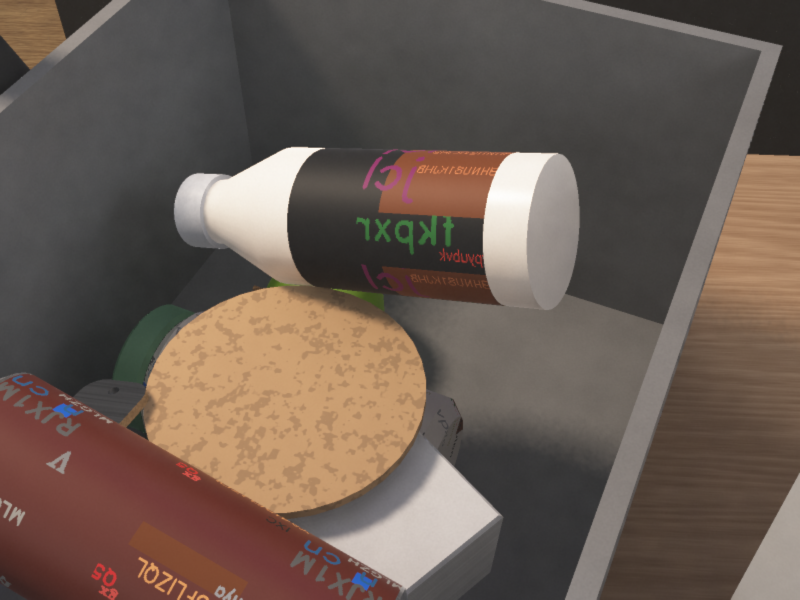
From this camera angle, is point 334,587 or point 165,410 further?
point 165,410

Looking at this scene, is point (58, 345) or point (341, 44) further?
point (341, 44)

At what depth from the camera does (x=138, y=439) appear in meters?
0.283

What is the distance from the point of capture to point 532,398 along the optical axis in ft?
1.584

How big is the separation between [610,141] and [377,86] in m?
0.116

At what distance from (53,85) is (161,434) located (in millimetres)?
149

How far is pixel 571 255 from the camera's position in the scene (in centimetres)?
35.6

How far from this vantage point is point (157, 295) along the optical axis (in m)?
0.509

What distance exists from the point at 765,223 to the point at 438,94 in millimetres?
220

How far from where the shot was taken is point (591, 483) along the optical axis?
45.1cm

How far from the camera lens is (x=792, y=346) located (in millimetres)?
508

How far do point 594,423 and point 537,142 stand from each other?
0.135 metres

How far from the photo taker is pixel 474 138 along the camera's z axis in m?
0.480

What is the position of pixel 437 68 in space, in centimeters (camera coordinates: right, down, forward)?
(1.7, -10.7, 46.0)

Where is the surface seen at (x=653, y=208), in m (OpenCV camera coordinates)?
(0.118, -0.043, 0.464)

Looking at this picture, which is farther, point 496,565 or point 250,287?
point 250,287

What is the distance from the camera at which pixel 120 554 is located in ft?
0.837

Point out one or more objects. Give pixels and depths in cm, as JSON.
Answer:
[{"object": "coaster", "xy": [289, 397], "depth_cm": 34.4}]
